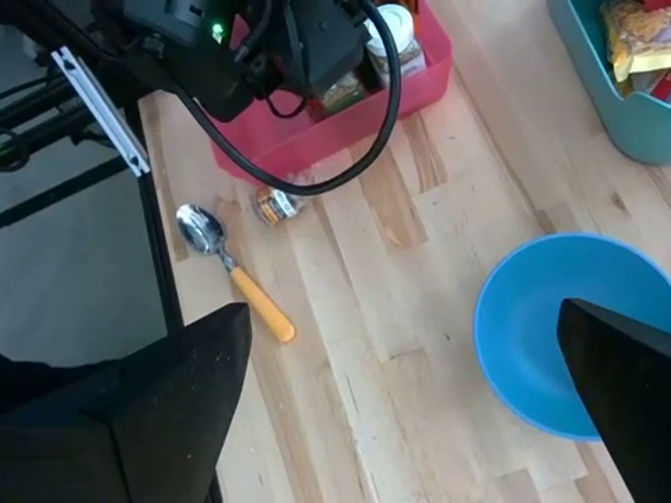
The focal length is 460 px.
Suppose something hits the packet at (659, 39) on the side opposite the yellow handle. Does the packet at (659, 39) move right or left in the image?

Left.

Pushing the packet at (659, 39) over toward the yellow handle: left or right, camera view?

Left.

